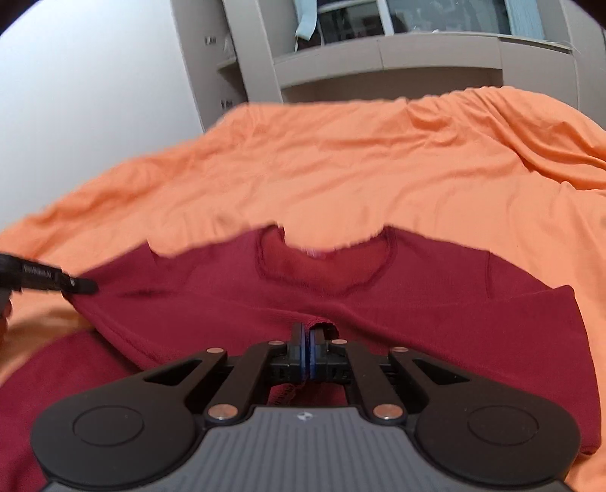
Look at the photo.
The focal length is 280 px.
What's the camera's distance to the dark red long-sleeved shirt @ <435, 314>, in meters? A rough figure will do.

0.19 m

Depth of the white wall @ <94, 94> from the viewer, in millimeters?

1047 mm

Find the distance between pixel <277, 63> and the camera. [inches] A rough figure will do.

58 in

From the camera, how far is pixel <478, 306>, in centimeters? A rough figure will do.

19 cm

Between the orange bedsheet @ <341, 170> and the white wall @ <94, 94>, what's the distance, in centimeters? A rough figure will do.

159 cm

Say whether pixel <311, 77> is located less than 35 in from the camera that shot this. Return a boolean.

false

